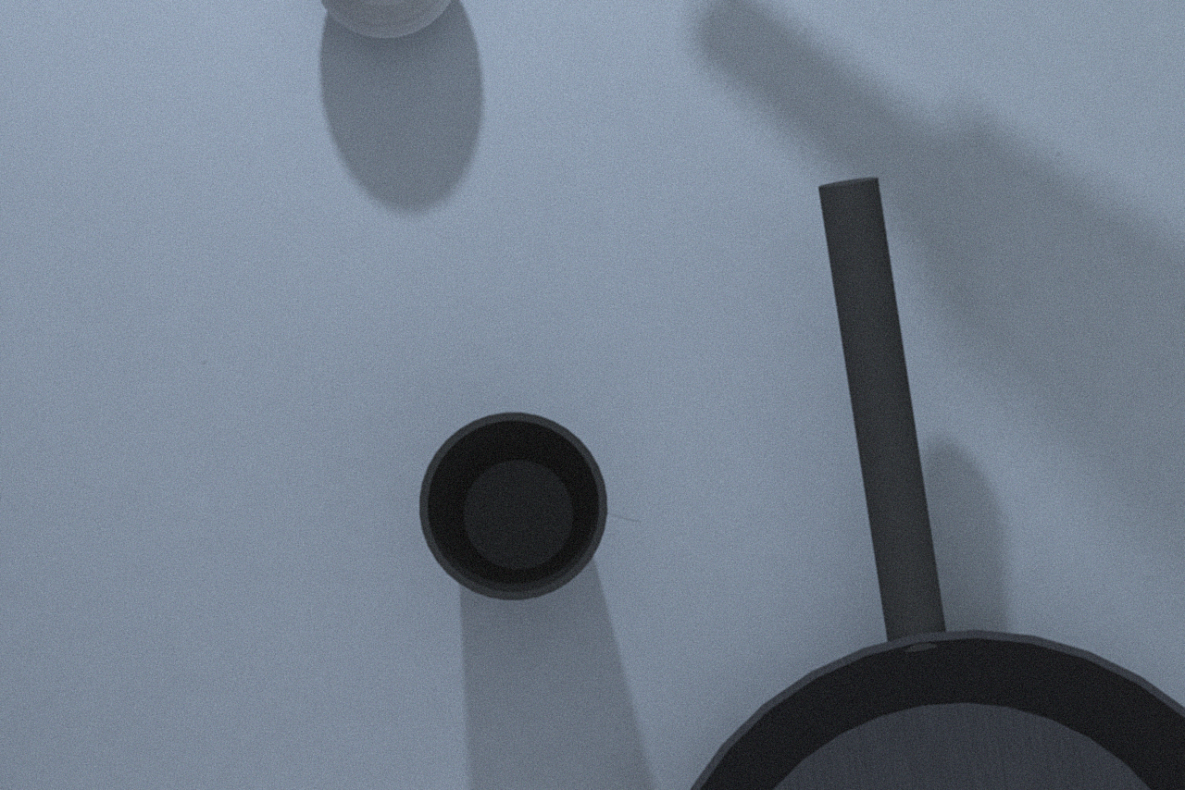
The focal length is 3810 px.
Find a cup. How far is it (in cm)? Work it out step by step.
Pixel: (513, 506)
Edge pixels: (419, 506), (606, 506)
Span in pixels = 606 - 419 = 187 px
Real span ≈ 6.6 cm
Distance = focal length · real span / span in pixels = 3810 · 6.6 / 187 = 134.5 cm
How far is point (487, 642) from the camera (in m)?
1.430
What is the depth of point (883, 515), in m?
1.381
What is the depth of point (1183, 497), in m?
1.433
